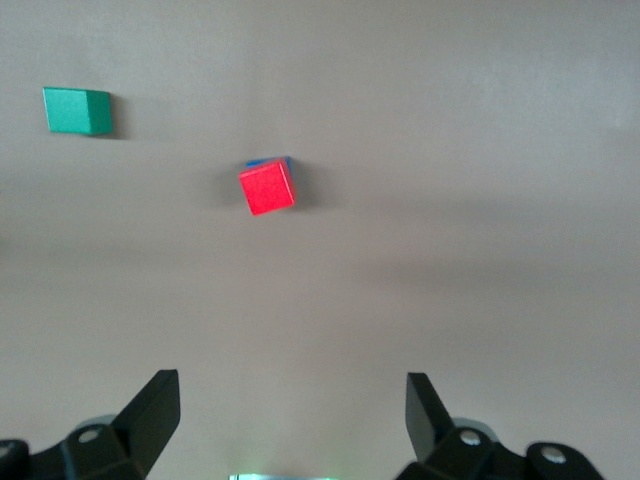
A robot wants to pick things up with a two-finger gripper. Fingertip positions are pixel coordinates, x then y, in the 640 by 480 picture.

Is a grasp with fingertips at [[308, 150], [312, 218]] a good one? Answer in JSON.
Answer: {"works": false, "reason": "misses"}

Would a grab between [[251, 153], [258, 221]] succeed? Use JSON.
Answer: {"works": true}

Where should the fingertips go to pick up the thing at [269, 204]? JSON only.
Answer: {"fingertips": [[240, 192], [299, 176]]}

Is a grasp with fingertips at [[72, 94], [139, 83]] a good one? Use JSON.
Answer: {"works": false, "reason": "finger_hits_object"}

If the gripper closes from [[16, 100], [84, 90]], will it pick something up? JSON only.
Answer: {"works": false, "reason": "finger_hits_object"}

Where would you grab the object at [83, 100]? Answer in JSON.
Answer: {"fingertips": [[79, 75], [84, 146]]}

